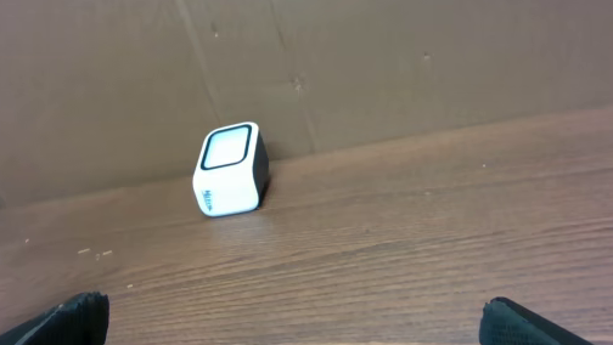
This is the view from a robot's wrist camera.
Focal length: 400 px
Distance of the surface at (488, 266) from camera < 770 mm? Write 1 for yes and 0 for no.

1

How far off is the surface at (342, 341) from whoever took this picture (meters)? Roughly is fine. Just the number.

0.31

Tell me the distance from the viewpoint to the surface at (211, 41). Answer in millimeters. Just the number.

624

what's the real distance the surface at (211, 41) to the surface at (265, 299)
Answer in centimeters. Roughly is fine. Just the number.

43

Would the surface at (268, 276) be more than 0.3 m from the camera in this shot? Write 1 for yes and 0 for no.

1

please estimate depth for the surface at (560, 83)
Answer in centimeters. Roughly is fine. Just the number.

56

